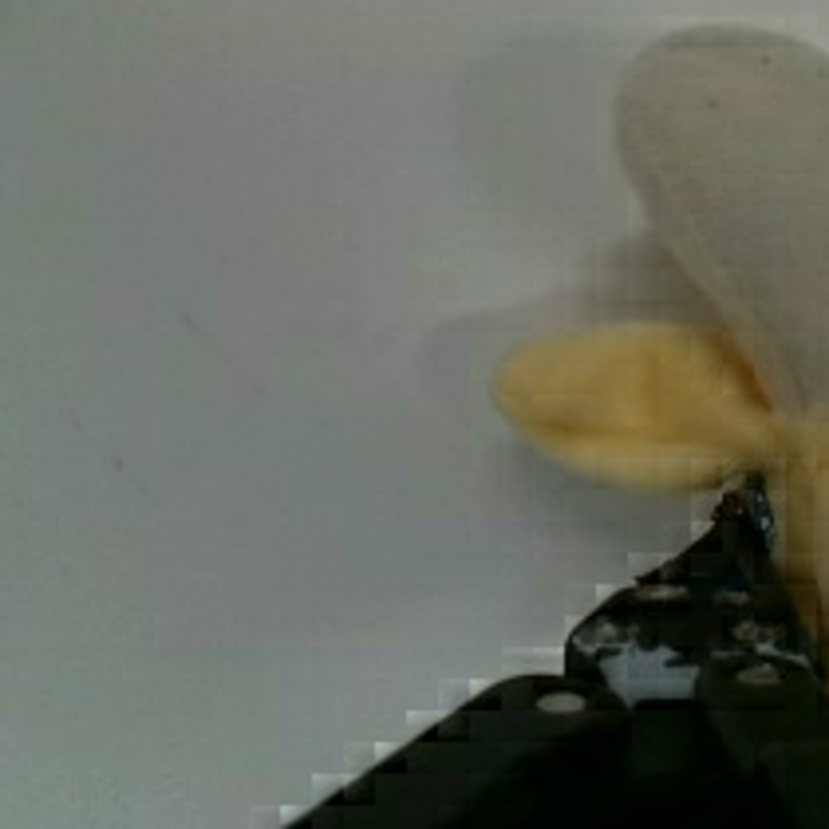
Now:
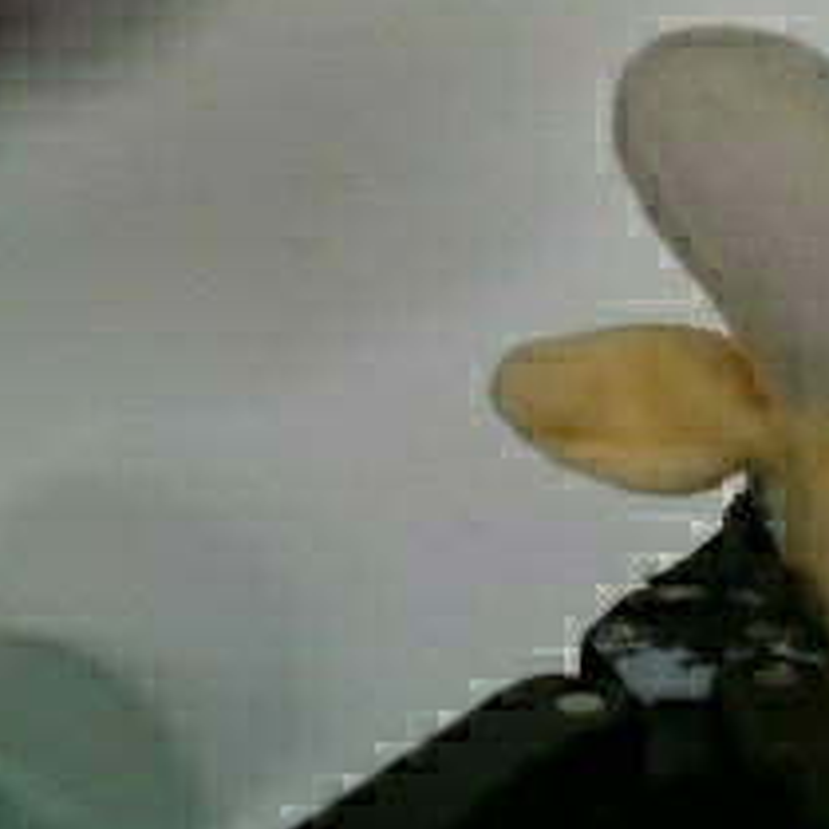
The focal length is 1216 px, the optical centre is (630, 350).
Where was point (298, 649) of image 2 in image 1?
out of view
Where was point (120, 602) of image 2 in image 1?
out of view
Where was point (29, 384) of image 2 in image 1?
out of view
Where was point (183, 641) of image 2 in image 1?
out of view
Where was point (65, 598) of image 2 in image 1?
out of view
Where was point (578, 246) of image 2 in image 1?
out of view
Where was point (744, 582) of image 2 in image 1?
on the gripper
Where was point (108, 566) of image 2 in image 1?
out of view
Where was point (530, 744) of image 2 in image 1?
on the gripper
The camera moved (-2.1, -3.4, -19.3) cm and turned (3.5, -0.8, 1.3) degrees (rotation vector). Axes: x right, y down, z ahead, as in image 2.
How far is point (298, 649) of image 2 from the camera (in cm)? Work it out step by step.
Same point in image 1: out of view, so can't triangulate
Depth by eye ≈ 36.9 cm
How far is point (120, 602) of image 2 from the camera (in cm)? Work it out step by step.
Same point in image 1: out of view, so can't triangulate
Depth by eye ≈ 37.4 cm
